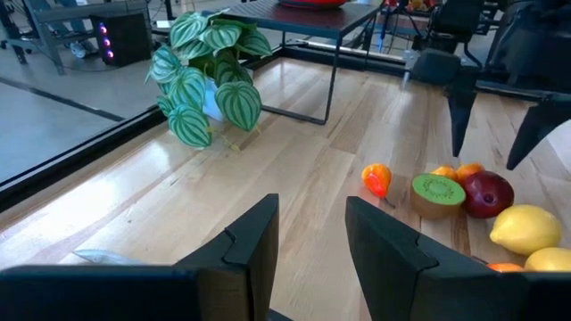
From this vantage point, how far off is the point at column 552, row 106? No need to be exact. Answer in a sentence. It's about 28 cm away.
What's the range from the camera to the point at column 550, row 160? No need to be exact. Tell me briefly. Somewhere near 41 cm.
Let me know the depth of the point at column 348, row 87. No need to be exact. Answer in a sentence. The depth is 59 cm.
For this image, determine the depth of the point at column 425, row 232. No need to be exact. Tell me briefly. Around 28 cm.
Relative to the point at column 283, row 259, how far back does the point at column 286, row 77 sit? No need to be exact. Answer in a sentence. The gap is 38 cm.
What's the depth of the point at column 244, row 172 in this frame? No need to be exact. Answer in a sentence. I'd say 34 cm.
